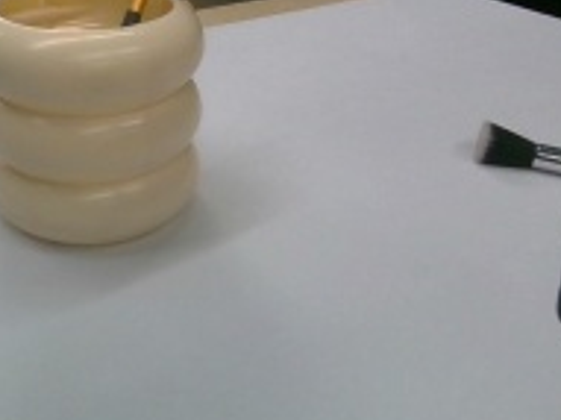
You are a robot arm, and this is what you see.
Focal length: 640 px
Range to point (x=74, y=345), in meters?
0.231m.

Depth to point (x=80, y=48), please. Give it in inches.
9.0in.

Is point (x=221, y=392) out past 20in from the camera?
No.

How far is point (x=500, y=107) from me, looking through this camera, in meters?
0.450m.

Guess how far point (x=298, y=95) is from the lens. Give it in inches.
17.2in.

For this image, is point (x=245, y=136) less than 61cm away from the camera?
Yes.

